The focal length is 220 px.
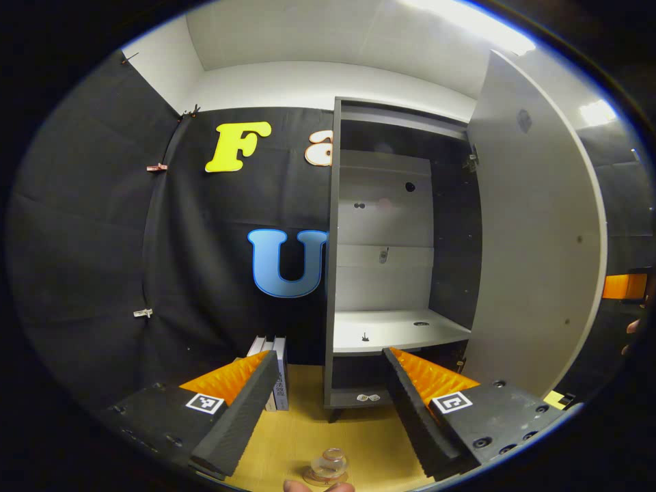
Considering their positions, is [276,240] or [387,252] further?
[276,240]

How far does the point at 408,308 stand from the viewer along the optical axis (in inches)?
26.59

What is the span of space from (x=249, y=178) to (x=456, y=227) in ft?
2.571

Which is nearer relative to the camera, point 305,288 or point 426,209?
point 426,209

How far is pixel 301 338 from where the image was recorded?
2.633ft

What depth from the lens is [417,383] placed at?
91 mm

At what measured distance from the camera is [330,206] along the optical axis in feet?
1.298

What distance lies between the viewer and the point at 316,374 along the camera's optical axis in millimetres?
723

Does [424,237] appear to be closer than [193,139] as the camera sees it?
Yes

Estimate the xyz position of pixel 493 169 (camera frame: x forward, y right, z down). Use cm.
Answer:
(35.8, 36.9, -19.6)

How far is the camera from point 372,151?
668 mm

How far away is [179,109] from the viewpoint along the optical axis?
2.546 ft

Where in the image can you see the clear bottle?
[330, 463]

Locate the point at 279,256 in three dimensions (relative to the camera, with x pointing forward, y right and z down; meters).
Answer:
(0.806, -0.181, 0.045)

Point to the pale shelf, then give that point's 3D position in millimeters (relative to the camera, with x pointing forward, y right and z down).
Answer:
[399,329], at (486, 178, 236)

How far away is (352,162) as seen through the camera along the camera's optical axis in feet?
2.217

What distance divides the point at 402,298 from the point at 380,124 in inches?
23.15

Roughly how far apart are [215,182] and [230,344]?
0.792 metres

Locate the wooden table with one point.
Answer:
(364, 437)

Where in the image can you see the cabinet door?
[531, 233]

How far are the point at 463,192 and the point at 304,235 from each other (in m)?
0.570
